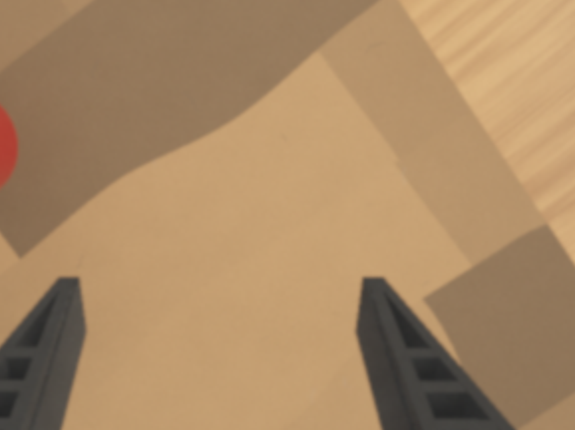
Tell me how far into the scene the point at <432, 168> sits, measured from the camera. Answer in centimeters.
I'd estimate 21.8 centimeters.

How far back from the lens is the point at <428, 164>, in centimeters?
I'd estimate 21.8 centimeters.

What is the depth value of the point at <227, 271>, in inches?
8.5 inches.

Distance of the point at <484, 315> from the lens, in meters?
The camera is 0.229 meters from the point at <484, 315>.

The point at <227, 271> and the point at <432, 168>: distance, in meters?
Just about 0.075 meters.

